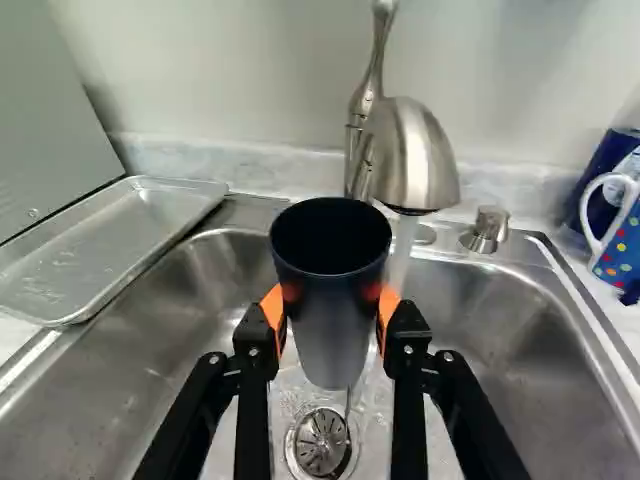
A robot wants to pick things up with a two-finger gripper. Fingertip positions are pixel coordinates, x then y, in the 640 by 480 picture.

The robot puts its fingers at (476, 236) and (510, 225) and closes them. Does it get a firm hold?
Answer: Yes

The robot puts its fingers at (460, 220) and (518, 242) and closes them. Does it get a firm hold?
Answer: Yes

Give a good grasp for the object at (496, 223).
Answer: [[469, 216], [510, 244]]

